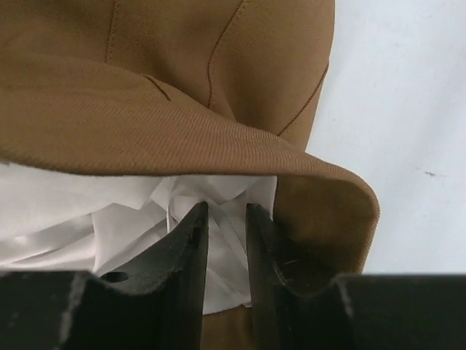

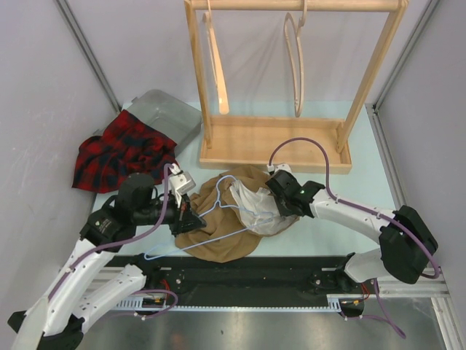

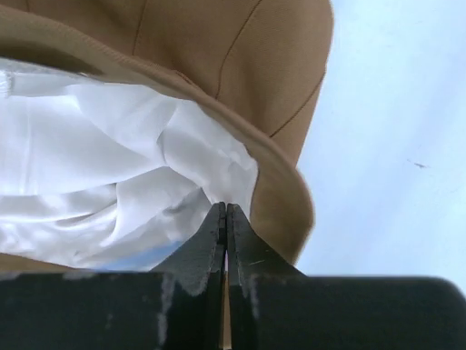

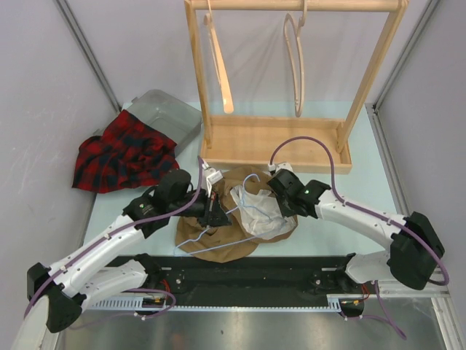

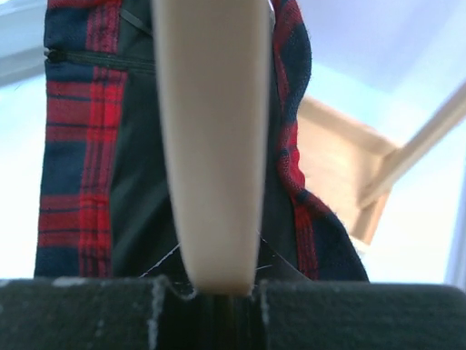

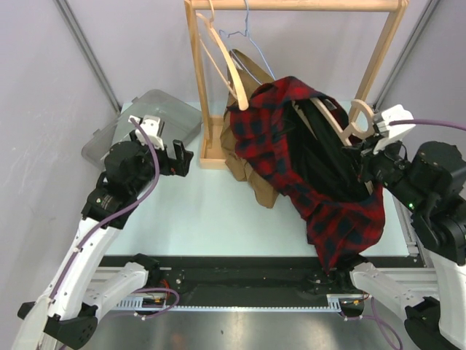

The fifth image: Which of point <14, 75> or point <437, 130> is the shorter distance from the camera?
point <437, 130>
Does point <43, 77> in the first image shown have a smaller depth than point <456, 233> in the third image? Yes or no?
yes
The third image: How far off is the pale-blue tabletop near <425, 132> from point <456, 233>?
approximately 87mm
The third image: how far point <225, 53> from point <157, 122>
approximately 47mm
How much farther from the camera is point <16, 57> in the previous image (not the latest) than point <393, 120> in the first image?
512mm
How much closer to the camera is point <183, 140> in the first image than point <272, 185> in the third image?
72mm
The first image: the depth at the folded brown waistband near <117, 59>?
approximately 142mm
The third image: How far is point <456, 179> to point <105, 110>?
approximately 228mm
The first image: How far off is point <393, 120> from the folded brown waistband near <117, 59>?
approximately 148mm
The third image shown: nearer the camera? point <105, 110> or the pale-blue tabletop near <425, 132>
point <105, 110>
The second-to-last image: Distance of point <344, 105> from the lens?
approximately 747mm
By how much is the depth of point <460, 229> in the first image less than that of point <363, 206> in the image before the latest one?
396mm
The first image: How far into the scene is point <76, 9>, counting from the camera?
approximately 128mm
